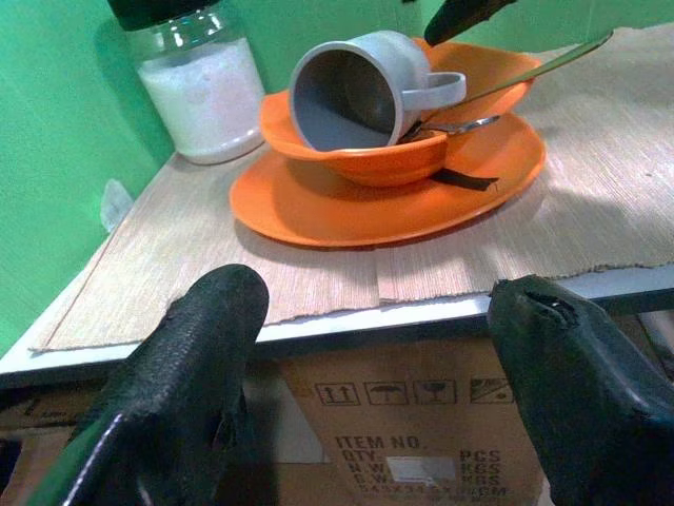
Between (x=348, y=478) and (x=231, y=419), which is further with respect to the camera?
(x=348, y=478)

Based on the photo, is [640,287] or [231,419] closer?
[231,419]

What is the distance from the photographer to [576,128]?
321 millimetres

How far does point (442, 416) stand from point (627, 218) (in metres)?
0.388

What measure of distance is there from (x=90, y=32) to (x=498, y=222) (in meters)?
0.381

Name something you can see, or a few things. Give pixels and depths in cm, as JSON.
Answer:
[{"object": "spoon", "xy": [507, 84], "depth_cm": 25.8}, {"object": "bowl", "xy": [349, 158], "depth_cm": 24.4}]

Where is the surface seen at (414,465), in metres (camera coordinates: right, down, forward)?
(0.113, 0.337, 0.680)

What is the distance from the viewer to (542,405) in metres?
0.077

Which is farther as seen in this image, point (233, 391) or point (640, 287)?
point (640, 287)

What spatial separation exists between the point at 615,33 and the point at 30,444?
735mm

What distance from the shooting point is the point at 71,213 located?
13.23 inches

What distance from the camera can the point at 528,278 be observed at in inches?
3.60

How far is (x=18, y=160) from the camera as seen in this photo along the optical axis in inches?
11.79

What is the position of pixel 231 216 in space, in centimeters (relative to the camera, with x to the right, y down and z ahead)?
(-9.1, -3.1, 34.4)

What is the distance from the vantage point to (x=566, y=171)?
0.283 metres

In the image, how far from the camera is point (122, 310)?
287 mm

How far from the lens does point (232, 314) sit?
0.268 ft
